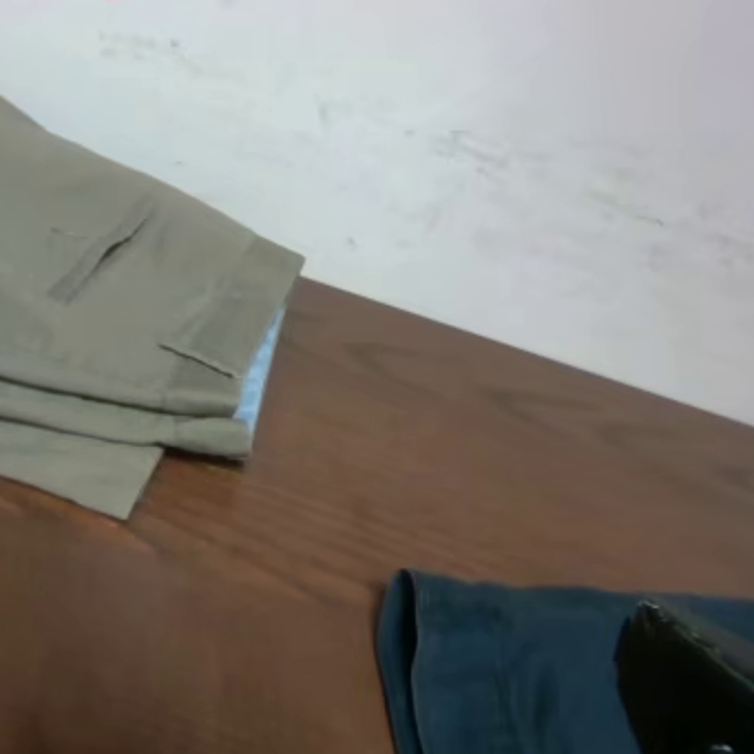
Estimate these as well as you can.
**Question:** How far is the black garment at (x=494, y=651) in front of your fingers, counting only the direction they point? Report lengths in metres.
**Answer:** Around 0.160 m

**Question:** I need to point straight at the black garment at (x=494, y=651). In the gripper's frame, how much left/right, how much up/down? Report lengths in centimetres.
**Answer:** Right by 9.3 cm and down by 16.9 cm

